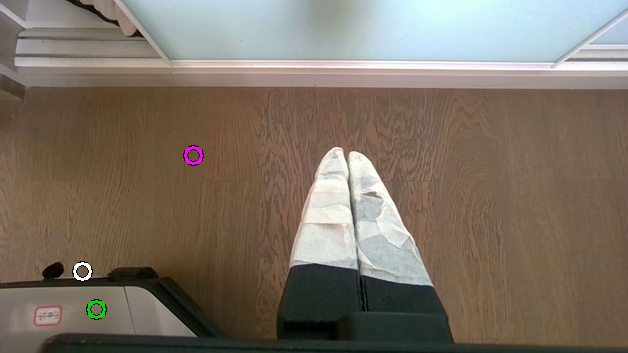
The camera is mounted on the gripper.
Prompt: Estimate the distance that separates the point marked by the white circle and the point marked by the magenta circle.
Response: That's roughly 33.6 cm.

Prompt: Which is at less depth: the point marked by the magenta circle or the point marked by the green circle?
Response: The point marked by the green circle is nearer the lens.

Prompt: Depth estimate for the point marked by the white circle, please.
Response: Close to 65.9 cm.

